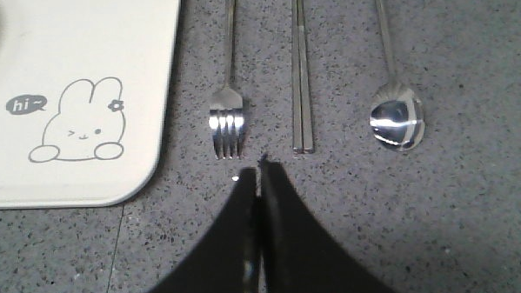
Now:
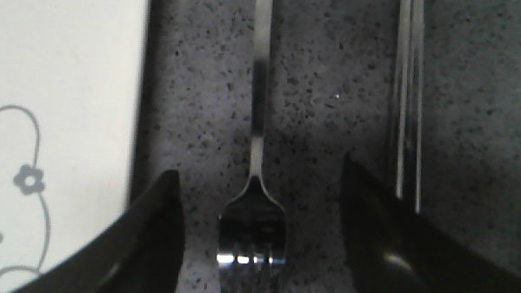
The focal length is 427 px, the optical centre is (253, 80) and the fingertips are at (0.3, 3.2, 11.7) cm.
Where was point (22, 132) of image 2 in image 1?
[113, 87]
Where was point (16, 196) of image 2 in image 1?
[109, 112]
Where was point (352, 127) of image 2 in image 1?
[275, 71]
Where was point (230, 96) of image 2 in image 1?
[215, 65]
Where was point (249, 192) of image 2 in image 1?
[223, 89]
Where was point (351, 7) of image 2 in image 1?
[271, 26]
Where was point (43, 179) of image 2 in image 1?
[122, 104]
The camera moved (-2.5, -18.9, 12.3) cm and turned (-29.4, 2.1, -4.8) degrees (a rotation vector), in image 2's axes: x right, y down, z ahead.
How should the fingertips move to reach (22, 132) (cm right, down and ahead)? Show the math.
Same point in image 1: (113, 87)
Lens distortion: small
Corrected for the turn = (113, 87) rotated by (29.4, -2.1, 4.8) degrees = (83, -169)
Parallax in y = -169 - 132 = -301 px
Pixels from centre = -169 - 80 = -249 px
Depth = (focal length · move down - pixels from centre · move ahead) / parallax = (427 · (-18.9) - (-249) · 12.3) / (-301) = (-8070.3 - (-3062.7)) / (-301) = -5007.6 / (-301) = 16.6 cm
Right of the camera = (x - centre x) · depth / focal length = (22 - 253) · 16.6 / 427 = -9.0 cm
Down from the camera = (y - centre y) · depth / focal length = (132 - 80) · 16.6 / 427 = 2.0 cm
From the fingertips = (right, down, depth) - fingertips = (-9.0, 2.0, 16.6) - (0.3, 3.2, 11.7) = (-9.3, -1.2, 4.9) cm
Is that point where the fingertips would close? no
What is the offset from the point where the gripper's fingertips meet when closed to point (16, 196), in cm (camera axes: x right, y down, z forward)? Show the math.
Same point in image 1: (109, 112)
Lens distortion: small
Corrected for the turn = (109, 112) rotated by (29.4, -2.1, 4.8) degrees = (82, -137)
Parallax in y = -137 - 196 = -333 px
Pixels from centre = -137 - 80 = -217 px
Depth = (focal length · move down - pixels from centre · move ahead) / parallax = (427 · (-18.9) - (-217) · 12.3) / (-333) = (-8070.3 - (-2669.1)) / (-333) = -5401.2 / (-333) = 16.2 cm
Right of the camera = (x - centre x) · depth / focal length = (16 - 253) · 16.2 / 427 = -9.0 cm
Down from the camera = (y - centre y) · depth / focal length = (196 - 80) · 16.2 / 427 = 4.4 cm
From the fingertips = (right, down, depth) - fingertips = (-9.0, 4.4, 16.2) - (0.3, 3.2, 11.7) = (-9.3, 1.2, 4.5) cm
Is that point where the fingertips would close? no
